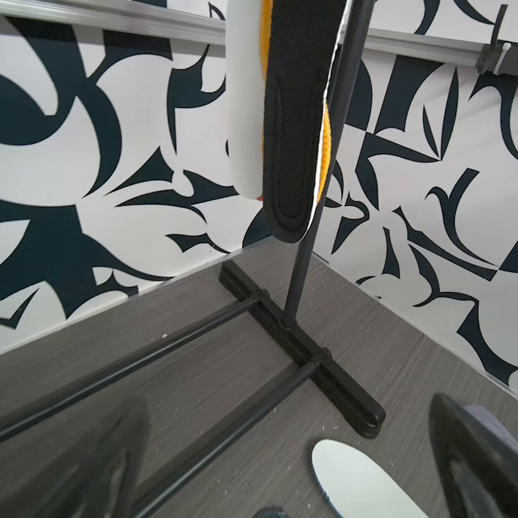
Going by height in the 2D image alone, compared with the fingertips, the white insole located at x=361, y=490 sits lower.
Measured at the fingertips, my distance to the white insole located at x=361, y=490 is 35 centimetres.
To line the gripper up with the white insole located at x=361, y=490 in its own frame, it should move 10 centimetres to the right and 31 centimetres down.
